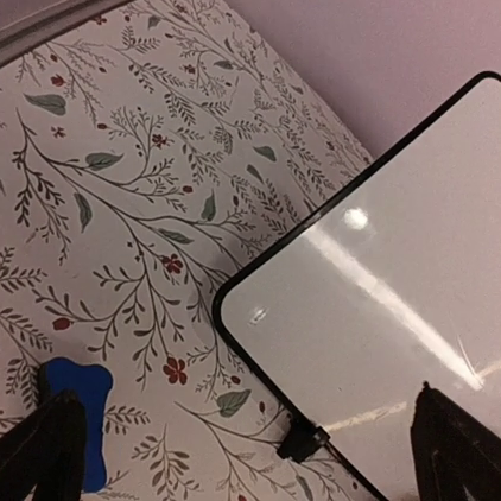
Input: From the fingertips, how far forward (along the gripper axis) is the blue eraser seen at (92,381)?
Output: That'd be 70mm.
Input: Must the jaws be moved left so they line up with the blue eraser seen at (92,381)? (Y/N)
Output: Y
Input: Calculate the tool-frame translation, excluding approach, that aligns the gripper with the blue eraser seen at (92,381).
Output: Shift 83mm to the left and 76mm down.
